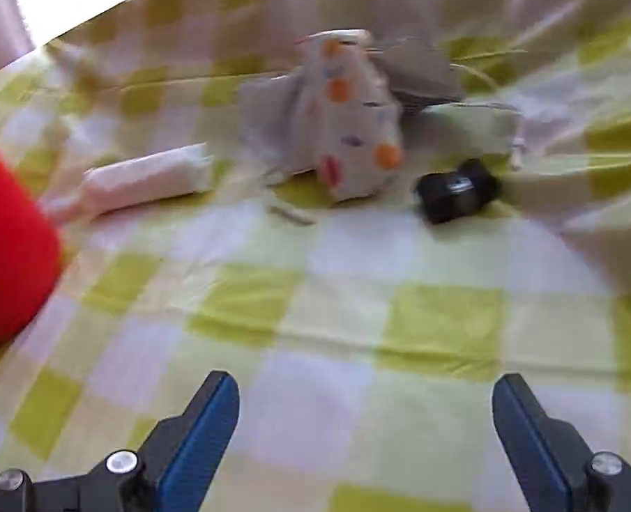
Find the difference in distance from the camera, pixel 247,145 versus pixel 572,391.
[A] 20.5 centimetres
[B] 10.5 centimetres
A

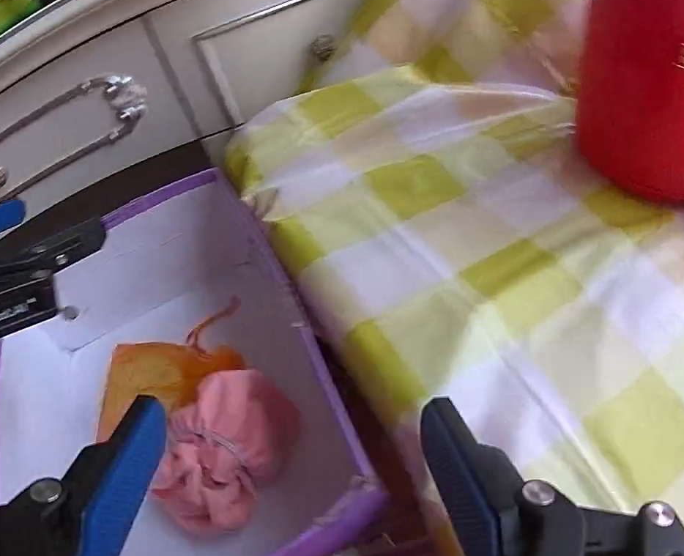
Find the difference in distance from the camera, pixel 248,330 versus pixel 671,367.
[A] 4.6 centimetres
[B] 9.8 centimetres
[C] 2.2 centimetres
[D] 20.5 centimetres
D

